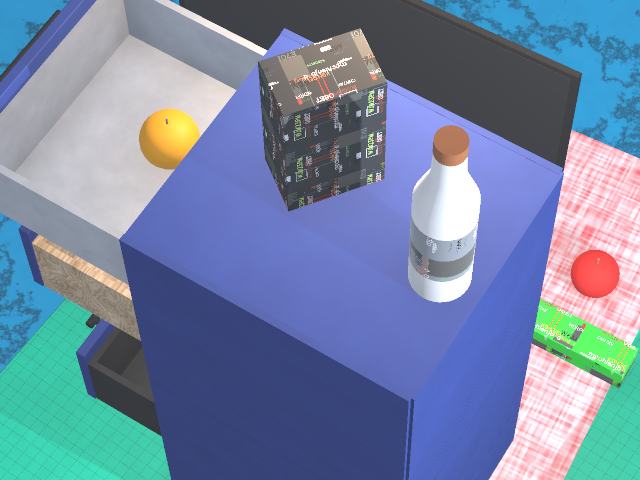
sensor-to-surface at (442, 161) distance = 5 ft
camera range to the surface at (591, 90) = 12 ft
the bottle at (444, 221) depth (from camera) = 5 ft
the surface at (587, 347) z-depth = 8 ft
